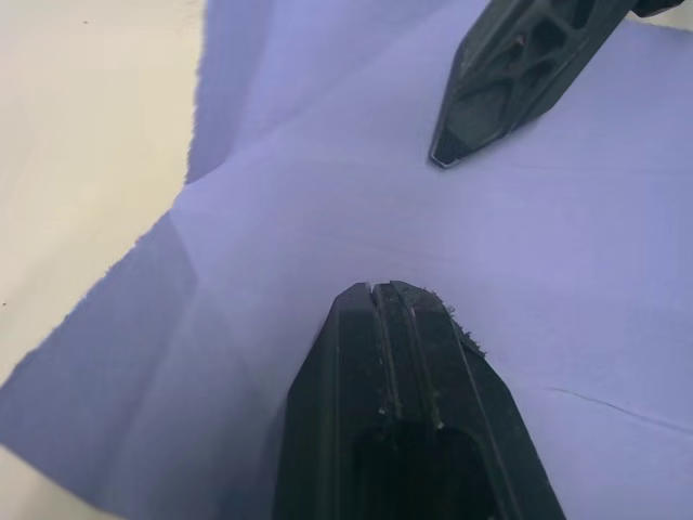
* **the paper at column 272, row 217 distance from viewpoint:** 4 inches
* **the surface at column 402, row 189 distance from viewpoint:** 4 inches
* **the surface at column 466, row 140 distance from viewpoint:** 4 inches
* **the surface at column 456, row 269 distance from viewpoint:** 4 inches
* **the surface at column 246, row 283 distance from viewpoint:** 4 inches
